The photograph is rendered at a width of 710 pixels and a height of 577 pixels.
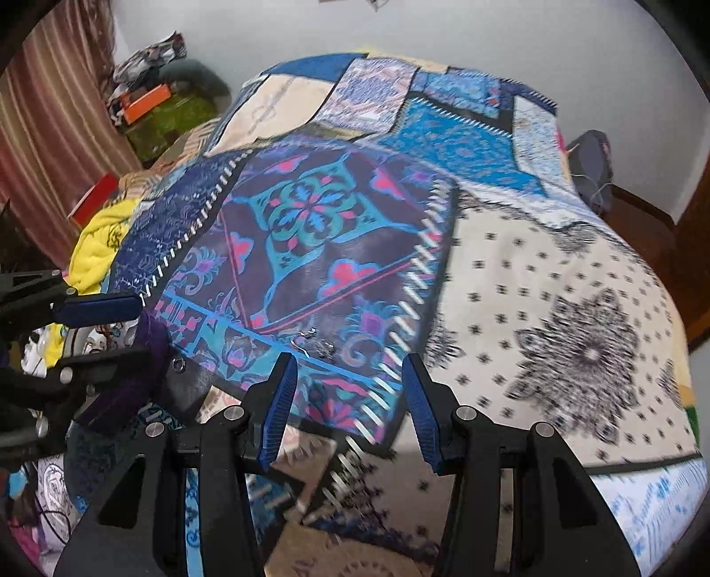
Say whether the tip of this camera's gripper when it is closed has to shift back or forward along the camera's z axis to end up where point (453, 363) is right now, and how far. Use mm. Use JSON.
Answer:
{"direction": "forward", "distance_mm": 19}

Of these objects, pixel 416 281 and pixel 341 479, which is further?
pixel 416 281

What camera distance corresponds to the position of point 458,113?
42.1 centimetres

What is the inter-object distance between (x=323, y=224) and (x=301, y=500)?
173mm

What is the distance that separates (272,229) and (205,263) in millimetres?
61

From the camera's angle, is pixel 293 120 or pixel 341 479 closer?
pixel 341 479

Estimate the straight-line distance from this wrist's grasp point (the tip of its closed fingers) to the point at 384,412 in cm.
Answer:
3.4

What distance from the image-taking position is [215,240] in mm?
208

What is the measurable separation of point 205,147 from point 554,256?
59.9 centimetres

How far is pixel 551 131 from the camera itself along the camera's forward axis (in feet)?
1.269

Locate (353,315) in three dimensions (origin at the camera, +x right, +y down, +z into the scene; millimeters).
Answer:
(4, 13, 169)

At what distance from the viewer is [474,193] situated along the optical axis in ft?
0.680

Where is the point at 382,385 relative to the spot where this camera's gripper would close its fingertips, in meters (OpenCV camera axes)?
(0.019, 0.015, 0.016)

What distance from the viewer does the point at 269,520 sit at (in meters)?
0.097

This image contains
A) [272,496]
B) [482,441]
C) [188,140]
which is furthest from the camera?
[188,140]

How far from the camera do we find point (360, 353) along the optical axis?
0.159m

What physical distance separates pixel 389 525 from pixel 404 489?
21 mm

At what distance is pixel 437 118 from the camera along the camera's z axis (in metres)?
0.418

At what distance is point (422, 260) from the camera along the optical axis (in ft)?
0.568

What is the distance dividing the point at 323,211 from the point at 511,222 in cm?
14.1

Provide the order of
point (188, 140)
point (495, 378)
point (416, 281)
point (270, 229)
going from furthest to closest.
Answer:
1. point (188, 140)
2. point (270, 229)
3. point (416, 281)
4. point (495, 378)

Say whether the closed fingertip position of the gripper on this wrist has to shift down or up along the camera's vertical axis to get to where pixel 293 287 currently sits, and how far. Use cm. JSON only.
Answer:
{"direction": "up", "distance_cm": 4.0}

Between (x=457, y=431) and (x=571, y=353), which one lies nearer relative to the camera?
(x=457, y=431)

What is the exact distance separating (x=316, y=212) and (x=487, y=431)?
175mm

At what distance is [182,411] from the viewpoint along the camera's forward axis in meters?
0.139

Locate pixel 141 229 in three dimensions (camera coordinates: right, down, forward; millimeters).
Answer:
(-227, -71, 237)

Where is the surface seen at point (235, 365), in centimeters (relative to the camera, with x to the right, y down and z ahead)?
(-6.9, 4.4, 15.7)
